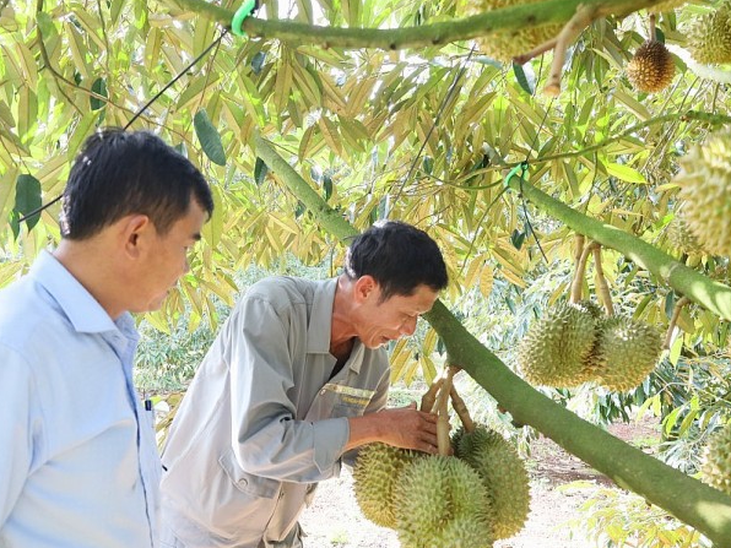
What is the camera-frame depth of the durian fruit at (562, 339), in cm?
166.1
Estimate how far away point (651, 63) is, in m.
1.64
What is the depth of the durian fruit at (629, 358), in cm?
159.7
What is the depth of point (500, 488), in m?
1.57
